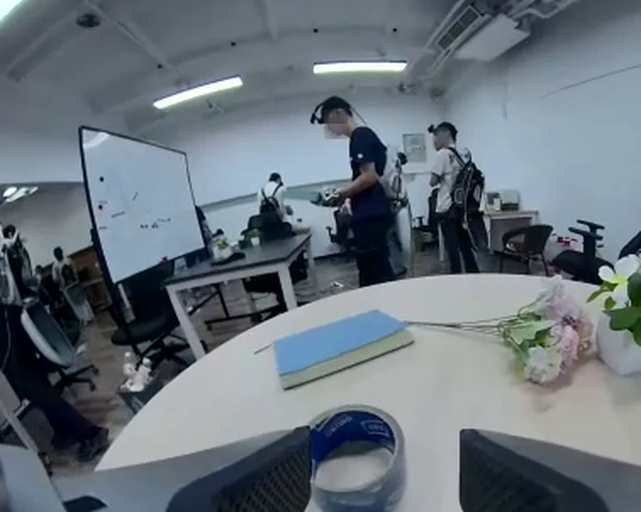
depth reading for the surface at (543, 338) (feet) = 0.7
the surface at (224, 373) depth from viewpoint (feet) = 1.3
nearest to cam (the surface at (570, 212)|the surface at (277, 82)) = surface at (570, 212)
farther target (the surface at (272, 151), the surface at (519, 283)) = surface at (272, 151)
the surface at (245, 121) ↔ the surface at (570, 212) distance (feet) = 16.7
